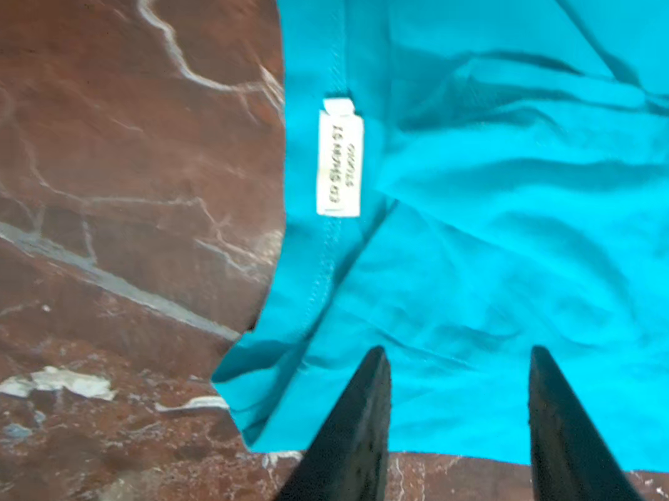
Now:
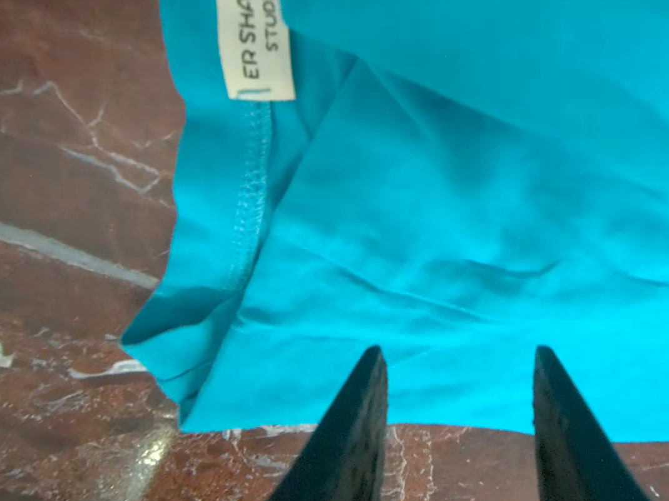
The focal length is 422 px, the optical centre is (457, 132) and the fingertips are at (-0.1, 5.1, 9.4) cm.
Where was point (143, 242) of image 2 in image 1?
[236, 306]
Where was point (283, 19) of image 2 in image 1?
[359, 169]
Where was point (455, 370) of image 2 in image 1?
[451, 407]
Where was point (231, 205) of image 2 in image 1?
[308, 283]
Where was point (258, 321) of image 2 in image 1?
[317, 365]
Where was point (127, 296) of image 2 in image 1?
[214, 345]
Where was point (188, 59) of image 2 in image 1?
[296, 188]
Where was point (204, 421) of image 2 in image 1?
[269, 443]
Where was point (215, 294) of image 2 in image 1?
[281, 345]
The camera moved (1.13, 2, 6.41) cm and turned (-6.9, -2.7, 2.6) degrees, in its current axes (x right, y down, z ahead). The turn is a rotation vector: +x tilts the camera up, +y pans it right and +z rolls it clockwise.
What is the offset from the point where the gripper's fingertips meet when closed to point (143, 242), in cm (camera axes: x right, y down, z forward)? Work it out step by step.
Same point in image 1: (236, 306)
Lens distortion: small
Corrected for the turn = (236, 306) rotated by (6.9, 2.7, -2.6) degrees = (276, 255)
Disparity in x = 276 - 143 = 133 px
Pixels from centre = 276 - 457 = -181 px
Depth = (focal length · move right - pixels from centre · move ahead) / disparity = (422 · 1.13 - (-181) · 6.41) / 133 = (476.86 - (-1160.21)) / 133 = 1637.07 / 133 = 12.3 cm
Right of the camera ≈ -9.2 cm
Down from the camera ≈ 3.0 cm
Offset = (right, down, depth) - fingertips = (-9.2, 3.0, 12.3) - (-0.1, 5.1, 9.4) = (-9.1, -2.1, 2.9) cm
Between the fingers? no
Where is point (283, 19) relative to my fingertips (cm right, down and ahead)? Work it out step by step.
Same point in image 1: (359, 169)
Lens distortion: small, but non-square pixels can throw off triangulation
Depth by eye ≈ 9.8 cm
Right of the camera = (x - centre x) · depth / focal length = (283 - 457) · 9.8 / 422 = -4.0 cm
Down from the camera = (y - centre y) · depth / focal length = (19 - 132) · 9.8 / 422 = -2.6 cm
Offset = (right, down, depth) - fingertips = (-4.0, -2.6, 9.8) - (-0.1, 5.1, 9.4) = (-3.9, -7.7, 0.4) cm
Between the fingers? no
